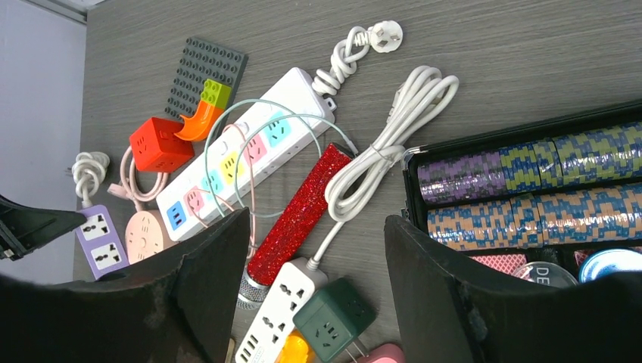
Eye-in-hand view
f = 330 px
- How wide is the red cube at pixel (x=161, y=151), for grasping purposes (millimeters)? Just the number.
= 70
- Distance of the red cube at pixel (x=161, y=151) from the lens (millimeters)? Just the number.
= 452
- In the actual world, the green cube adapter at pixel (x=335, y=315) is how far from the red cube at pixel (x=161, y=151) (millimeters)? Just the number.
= 322
